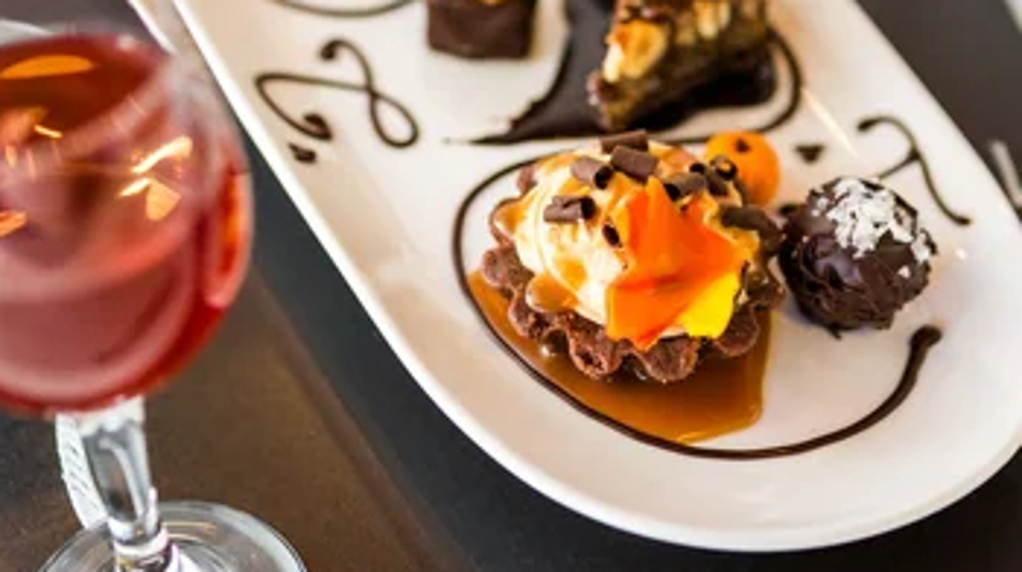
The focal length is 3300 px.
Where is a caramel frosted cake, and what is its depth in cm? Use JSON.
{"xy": [635, 261], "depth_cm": 68.4}
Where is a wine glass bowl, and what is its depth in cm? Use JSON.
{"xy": [59, 220], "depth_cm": 58.7}
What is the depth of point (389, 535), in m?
0.69
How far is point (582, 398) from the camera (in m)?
0.70
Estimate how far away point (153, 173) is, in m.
0.59
